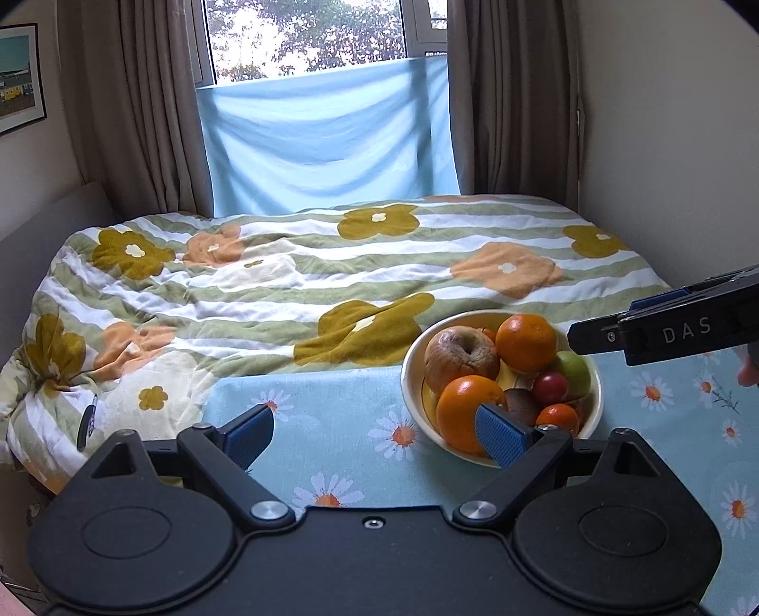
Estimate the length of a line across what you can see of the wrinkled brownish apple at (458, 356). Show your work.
Real span ≈ 6.6 cm
Edge pixels: (425, 366), (495, 347)
Apparent span = √((495 - 425)² + (366 - 347)²) = 73 px
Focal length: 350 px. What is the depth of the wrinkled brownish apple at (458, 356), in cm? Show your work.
Depth = focal length × real span / apparent span = 350 × 6.6 / 73 = 31.6 cm
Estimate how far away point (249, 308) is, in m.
0.844
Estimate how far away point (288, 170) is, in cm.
143.8
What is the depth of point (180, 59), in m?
0.950
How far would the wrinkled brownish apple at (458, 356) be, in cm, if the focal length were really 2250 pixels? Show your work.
Depth = focal length × real span / apparent span = 2250 × 6.6 / 73 = 203.4 cm
